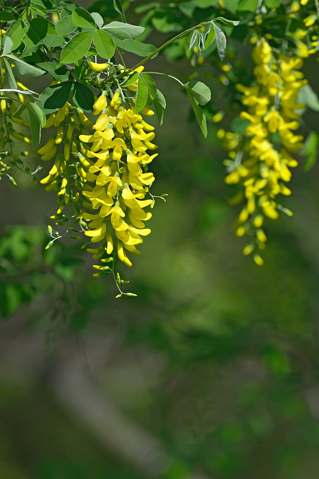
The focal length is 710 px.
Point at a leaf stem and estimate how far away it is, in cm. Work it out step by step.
Pixel: (171, 42)
Edges: (131, 67), (213, 20)
Size in the image = sqrt((213 - 131)^2 + (67 - 20)^2) = 95 px
True size: about 7.1 cm
Depth = focal length * true size / size in the image = 710 * 7.1 / 95 = 53.1 cm
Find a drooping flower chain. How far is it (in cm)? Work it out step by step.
Pixel: (265, 142)
Edges: (256, 262), (269, 45)
Size in the image = sqrt((269 - 256)^2 + (262 - 45)^2) = 217 px
True size: about 22.5 cm
Depth = focal length * true size / size in the image = 710 * 22.5 / 217 = 73.6 cm
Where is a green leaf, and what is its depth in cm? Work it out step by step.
Pixel: (197, 112)
Edges: (187, 87), (206, 135)
Size in the image = sqrt((206 - 187)^2 + (135 - 87)^2) = 52 px
True size: about 4.1 cm
Depth = focal length * true size / size in the image = 710 * 4.1 / 52 = 56.0 cm
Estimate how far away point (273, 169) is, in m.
0.736
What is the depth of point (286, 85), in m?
0.732
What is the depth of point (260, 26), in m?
0.743
